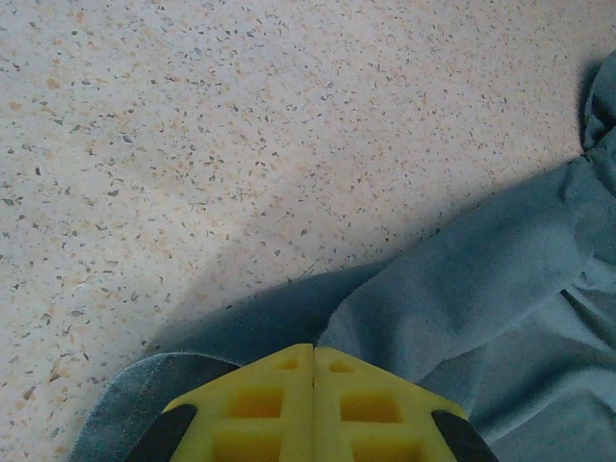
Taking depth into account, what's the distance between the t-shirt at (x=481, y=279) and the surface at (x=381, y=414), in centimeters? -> Around 15.9 centimeters.
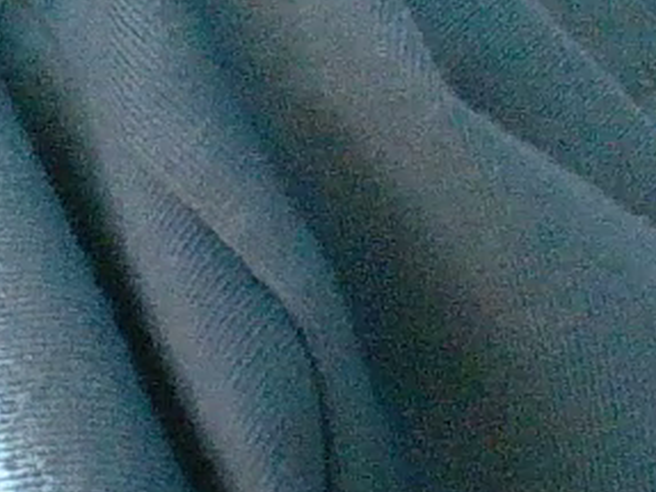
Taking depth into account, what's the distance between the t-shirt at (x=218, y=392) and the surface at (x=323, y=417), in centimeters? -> Around 1.1 centimeters.
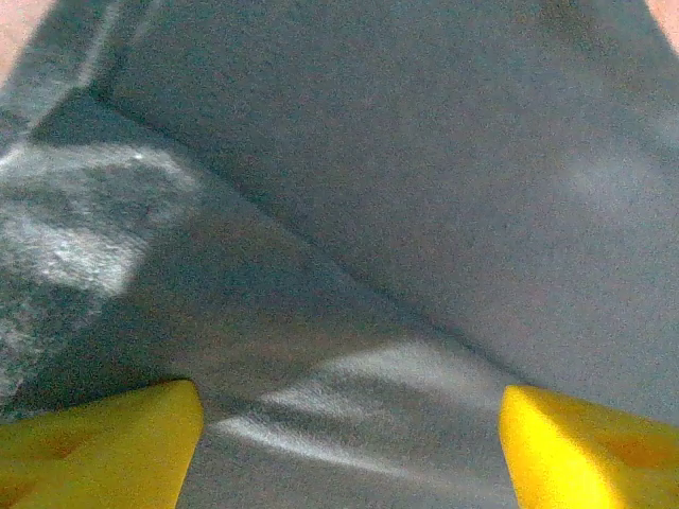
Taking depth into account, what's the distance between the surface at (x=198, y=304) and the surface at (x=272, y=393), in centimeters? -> Around 2.8 centimeters.
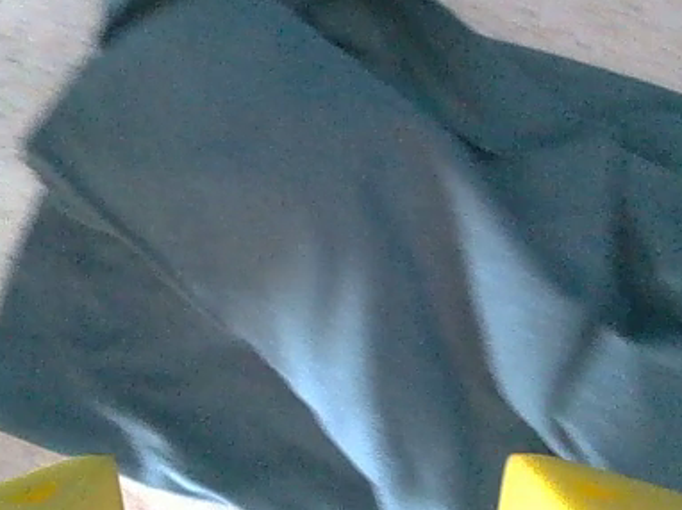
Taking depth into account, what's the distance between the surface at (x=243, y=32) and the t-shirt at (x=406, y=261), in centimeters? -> Around 9.0 centimeters.
